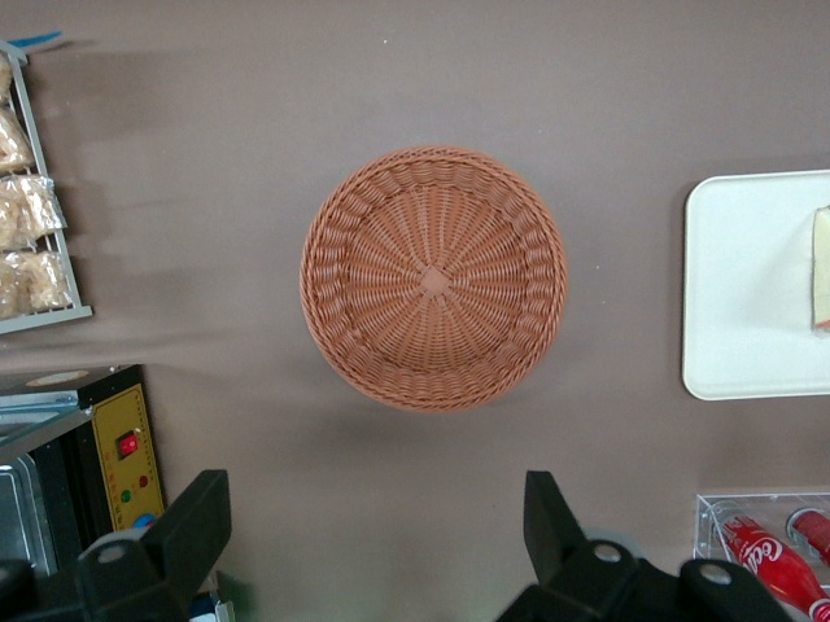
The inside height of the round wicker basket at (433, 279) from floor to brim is 5cm.
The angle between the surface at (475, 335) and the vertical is 85°.
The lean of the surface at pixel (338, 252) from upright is 42°.
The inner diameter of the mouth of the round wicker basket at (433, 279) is 28cm.
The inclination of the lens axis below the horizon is 82°.
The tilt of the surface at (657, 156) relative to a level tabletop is 0°.
